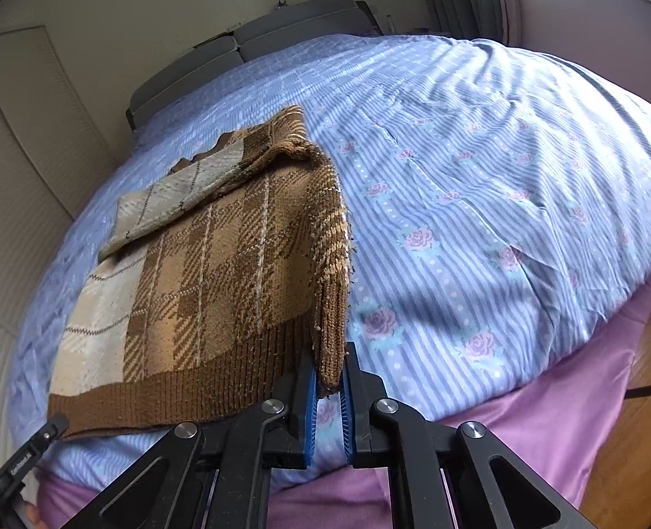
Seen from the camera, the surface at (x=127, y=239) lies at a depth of 34 centimeters.
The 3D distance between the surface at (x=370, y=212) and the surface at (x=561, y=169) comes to 20 centimeters.
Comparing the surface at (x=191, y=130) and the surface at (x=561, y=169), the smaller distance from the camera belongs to the surface at (x=561, y=169).
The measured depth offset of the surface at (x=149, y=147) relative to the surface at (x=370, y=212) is 76 centimeters.
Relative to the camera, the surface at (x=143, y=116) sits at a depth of 151 centimeters.
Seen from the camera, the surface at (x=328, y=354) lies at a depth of 10 centimeters.
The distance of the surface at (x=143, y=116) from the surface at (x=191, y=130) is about 139 centimeters.
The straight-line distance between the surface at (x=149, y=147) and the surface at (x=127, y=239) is 96 centimeters.
